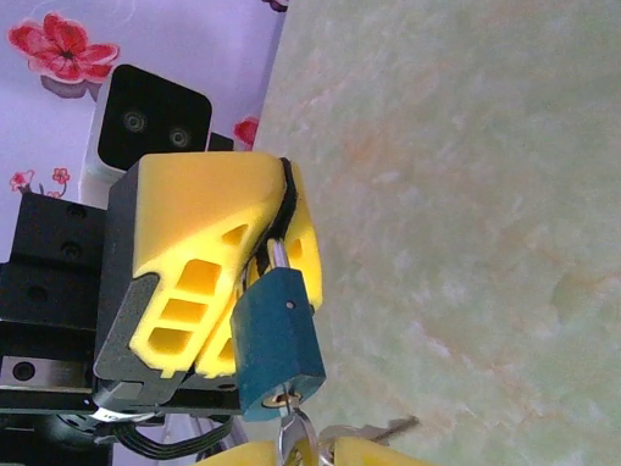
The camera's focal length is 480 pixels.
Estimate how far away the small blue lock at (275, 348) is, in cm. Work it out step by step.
True size ≈ 3.0 cm
Endpoints: (263, 274), (286, 412)
Size in the image = √((286 - 263)² + (412 - 274)²) = 140 px
Depth = focal length · true size / size in the image = 480 · 3.0 / 140 = 10.3 cm
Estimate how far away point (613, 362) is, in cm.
17.1
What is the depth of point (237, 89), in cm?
63.6
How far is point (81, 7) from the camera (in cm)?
54.4
